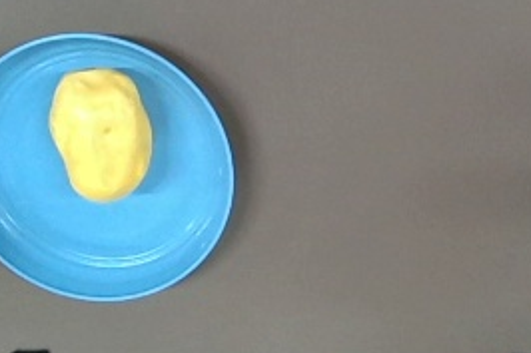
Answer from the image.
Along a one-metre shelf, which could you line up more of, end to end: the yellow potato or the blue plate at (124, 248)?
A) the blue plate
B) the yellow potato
B) the yellow potato
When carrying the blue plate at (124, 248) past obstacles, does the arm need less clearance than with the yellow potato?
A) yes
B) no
B) no
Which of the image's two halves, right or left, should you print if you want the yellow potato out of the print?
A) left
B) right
B) right
